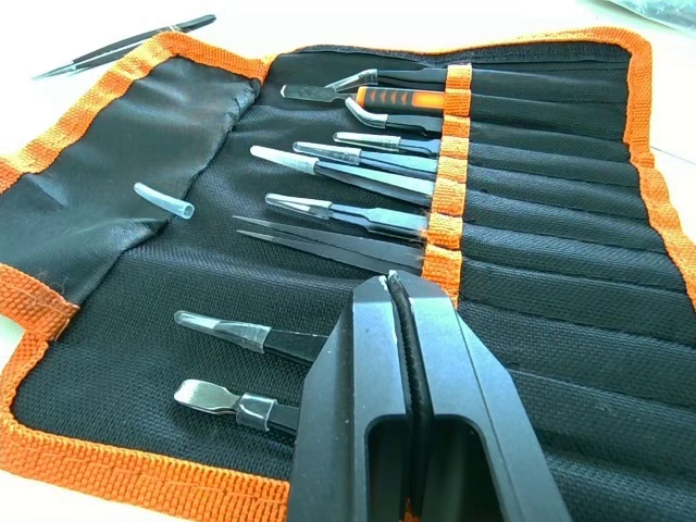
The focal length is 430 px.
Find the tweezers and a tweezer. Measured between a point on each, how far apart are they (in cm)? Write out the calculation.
Tweezers: pixel (375, 256), depth ≈ 12.9 cm
Tweezer: pixel (399, 163), depth ≈ 14.4 cm
Offset in the image plane ≈ 3.2 cm
Depth offset = 14.4 − 12.9 = 1.5 cm
Distance = √(offset in the image plane² + depth offset²) = √(3.2² + 1.5²) = 3.5 cm
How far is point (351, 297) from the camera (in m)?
0.093
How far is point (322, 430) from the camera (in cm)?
5.8
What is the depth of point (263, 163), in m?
0.161
